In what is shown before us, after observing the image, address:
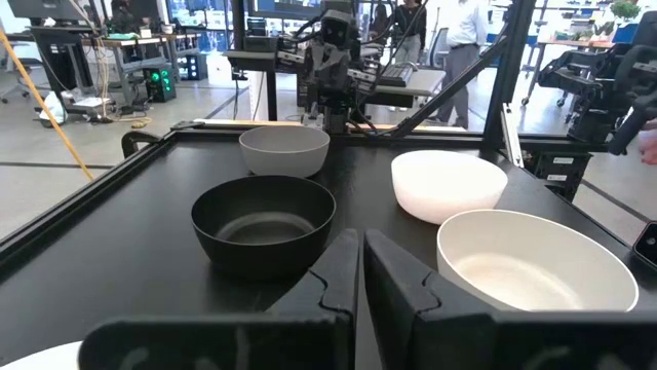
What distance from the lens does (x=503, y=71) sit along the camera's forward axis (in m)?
0.70

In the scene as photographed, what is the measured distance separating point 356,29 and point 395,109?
22.89 inches

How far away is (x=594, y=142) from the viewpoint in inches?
29.95

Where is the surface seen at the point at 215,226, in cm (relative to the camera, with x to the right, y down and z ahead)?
(-14.3, 4.7, 40.7)

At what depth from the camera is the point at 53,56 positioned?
393.4 cm

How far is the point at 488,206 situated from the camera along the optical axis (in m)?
0.43

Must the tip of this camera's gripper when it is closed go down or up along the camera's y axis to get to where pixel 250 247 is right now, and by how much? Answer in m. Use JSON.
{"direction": "down", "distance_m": 0.036}

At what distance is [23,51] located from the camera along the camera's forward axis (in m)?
4.37

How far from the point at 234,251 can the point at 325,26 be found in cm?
41.4

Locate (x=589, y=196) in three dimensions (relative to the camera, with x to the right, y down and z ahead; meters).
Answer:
(1.962, 0.066, 2.492)

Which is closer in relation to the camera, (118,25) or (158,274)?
(158,274)

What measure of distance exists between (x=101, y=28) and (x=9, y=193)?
2.65m

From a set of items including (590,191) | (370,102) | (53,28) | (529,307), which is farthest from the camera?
(53,28)

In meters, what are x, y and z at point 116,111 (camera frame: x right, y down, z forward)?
(-2.793, -0.996, 4.281)

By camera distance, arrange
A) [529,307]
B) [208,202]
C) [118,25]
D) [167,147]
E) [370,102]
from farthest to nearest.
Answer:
[118,25], [370,102], [167,147], [208,202], [529,307]

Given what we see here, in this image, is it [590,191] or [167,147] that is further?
[590,191]

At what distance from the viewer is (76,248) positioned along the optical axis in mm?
390

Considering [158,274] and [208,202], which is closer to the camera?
[158,274]

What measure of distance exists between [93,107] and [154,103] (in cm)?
86.7

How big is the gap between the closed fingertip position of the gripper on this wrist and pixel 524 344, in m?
0.07

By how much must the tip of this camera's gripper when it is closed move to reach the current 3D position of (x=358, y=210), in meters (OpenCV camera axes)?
(0.030, 0.013, 0.379)

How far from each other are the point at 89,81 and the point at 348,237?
17.628 ft

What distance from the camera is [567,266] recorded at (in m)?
0.33

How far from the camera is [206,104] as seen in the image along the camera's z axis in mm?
4809

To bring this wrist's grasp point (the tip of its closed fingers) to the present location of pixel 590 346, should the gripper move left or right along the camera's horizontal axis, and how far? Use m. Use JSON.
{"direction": "right", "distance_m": 0.018}

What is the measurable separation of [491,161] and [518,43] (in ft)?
0.81

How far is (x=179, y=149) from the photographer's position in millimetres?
691
